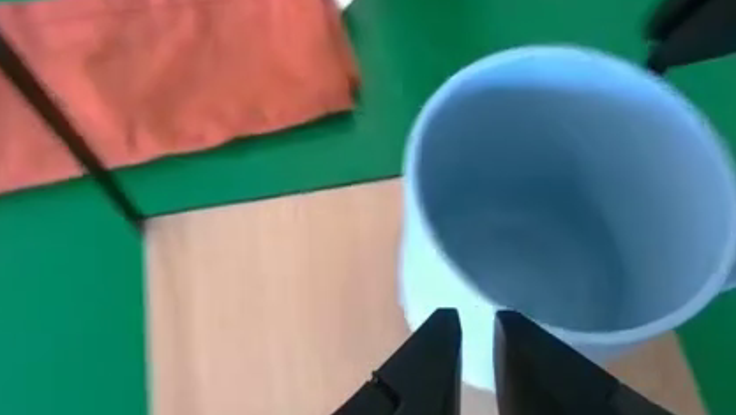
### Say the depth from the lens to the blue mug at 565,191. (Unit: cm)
~19.9 cm.

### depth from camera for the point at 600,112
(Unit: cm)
~17.1 cm.

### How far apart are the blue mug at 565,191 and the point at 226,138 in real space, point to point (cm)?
~17.7 cm.

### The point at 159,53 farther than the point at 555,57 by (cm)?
~17.0 cm.

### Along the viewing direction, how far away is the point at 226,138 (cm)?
~30.2 cm.

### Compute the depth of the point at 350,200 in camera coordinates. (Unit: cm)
~24.1 cm.

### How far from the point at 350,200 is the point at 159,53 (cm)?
~15.9 cm.

